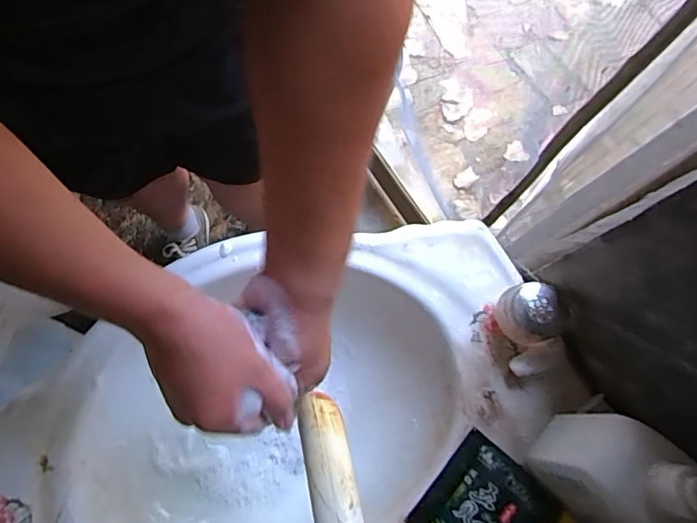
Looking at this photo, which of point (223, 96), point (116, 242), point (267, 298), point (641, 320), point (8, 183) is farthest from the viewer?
point (223, 96)

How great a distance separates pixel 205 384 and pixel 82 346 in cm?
21.4

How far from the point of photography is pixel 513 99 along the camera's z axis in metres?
1.51

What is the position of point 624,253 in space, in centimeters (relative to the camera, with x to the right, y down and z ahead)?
(20.3, -1.0, 41.8)

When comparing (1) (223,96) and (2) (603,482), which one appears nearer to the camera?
(2) (603,482)

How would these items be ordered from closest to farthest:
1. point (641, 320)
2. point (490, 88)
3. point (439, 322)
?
point (641, 320), point (439, 322), point (490, 88)

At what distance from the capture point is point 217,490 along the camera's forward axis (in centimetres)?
56.7

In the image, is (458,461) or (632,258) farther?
(458,461)

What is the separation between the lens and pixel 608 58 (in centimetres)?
148.5

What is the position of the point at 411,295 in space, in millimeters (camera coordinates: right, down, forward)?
(61, 32, 559)

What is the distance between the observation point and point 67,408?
481 mm

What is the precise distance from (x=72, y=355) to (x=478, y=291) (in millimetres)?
417

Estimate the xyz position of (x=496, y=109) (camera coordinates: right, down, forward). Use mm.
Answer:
(413, -444, 1493)

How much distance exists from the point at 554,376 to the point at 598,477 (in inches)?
5.31

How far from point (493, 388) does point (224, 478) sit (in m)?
0.30

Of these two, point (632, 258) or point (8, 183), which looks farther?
point (632, 258)

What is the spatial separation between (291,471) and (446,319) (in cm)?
24.1

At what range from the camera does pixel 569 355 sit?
537 millimetres

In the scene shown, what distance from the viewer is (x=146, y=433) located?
547 millimetres

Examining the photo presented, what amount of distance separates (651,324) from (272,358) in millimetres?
287

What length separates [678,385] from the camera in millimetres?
435

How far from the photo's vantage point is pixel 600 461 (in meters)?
0.41

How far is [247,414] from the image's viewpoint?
14.90 inches
